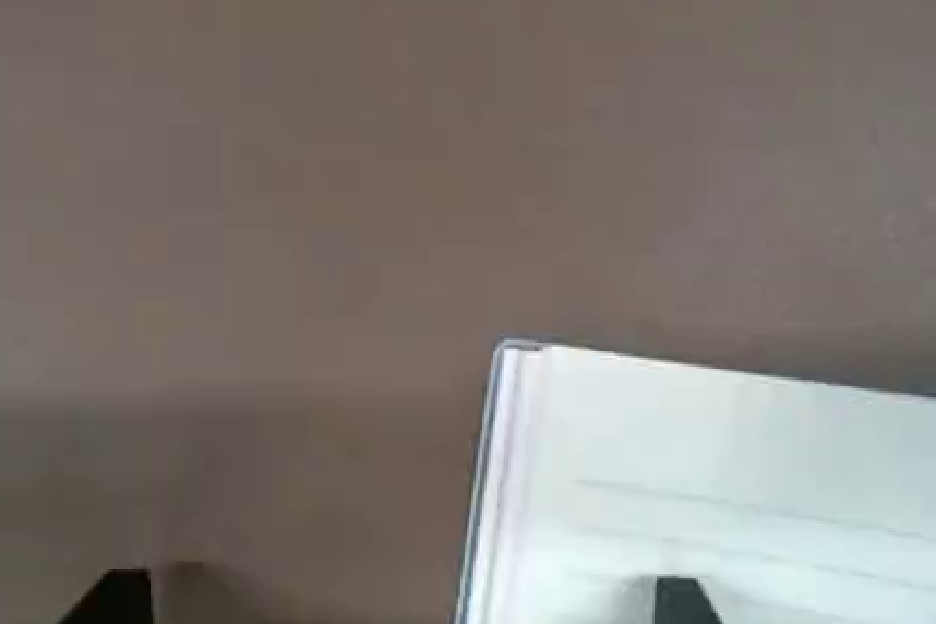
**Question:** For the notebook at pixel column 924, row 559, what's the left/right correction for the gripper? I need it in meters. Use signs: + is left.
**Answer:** -0.087

